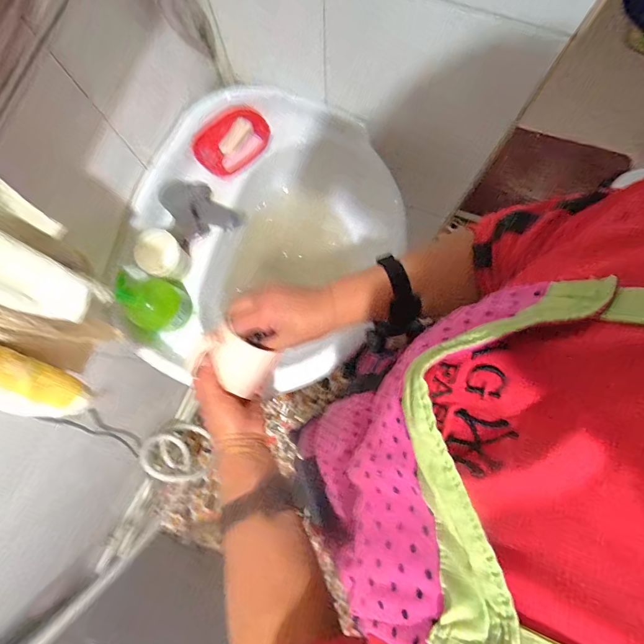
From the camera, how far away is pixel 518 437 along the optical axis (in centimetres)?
19.3

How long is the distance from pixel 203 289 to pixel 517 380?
2.082ft

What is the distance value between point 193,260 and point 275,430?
83.4 centimetres

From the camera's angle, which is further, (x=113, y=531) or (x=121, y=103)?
(x=113, y=531)

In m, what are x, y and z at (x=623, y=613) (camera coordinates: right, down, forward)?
(0.106, 0.103, 0.131)

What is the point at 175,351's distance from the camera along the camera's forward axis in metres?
0.656

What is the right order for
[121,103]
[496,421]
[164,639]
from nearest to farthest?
[496,421] < [121,103] < [164,639]

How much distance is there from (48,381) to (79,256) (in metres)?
0.219

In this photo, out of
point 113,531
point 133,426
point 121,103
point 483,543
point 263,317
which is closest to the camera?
point 483,543

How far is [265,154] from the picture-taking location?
2.385ft

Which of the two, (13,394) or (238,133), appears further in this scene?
(238,133)

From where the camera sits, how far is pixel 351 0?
1.812ft

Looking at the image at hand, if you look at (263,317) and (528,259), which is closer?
(528,259)

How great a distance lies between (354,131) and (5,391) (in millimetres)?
688

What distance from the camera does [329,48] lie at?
659 mm

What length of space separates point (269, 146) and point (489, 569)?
0.746 m

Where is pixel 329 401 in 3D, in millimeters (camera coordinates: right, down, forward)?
(27, 298, 1386)

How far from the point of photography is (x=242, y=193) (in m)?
0.730

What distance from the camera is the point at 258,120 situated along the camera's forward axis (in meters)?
0.698

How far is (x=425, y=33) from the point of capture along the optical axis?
0.571 meters

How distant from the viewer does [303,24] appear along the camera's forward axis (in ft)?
1.987

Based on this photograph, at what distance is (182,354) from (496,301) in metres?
0.544

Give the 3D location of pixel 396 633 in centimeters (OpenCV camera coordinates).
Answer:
(3.8, 16.0, 19.0)
